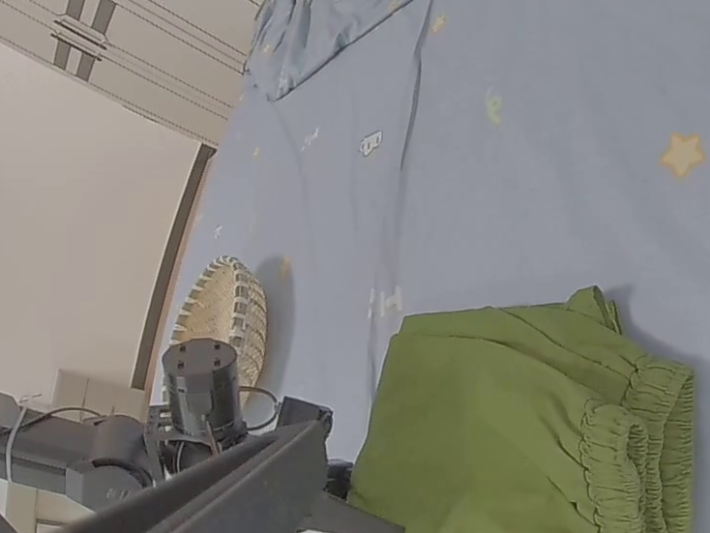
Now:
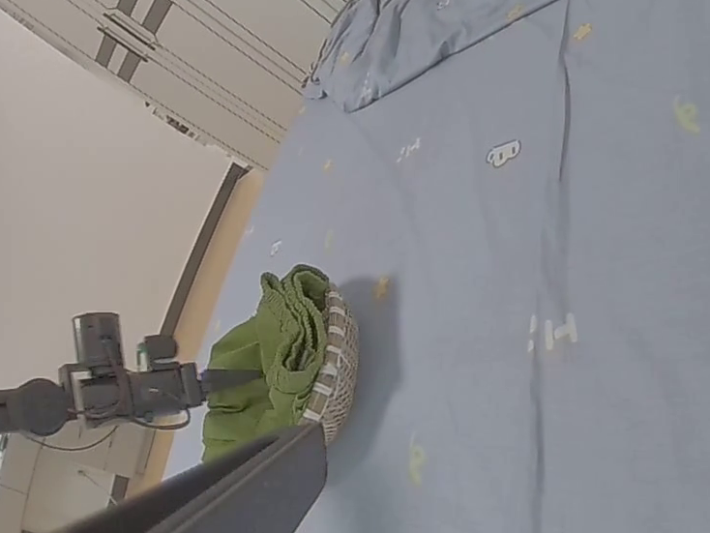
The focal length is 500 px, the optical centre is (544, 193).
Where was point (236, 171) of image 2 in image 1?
[206, 151]
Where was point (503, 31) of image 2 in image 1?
[385, 22]
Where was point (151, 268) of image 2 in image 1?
[132, 255]
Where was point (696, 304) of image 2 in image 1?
[476, 279]
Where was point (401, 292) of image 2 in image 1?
[295, 272]
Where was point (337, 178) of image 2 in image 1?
[260, 166]
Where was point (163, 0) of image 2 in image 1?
[108, 2]
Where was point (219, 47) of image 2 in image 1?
[165, 41]
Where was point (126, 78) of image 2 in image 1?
[84, 78]
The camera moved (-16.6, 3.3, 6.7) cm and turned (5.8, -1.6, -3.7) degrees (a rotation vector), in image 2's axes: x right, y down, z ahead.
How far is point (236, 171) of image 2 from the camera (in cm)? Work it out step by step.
Same point in image 1: (206, 151)
Lens distortion: too large to triangulate
Estimated depth: about 351.8 cm
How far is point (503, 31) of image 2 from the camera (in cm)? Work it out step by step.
Same point in image 1: (385, 22)
Lens distortion: too large to triangulate
Estimated depth: about 77.7 cm
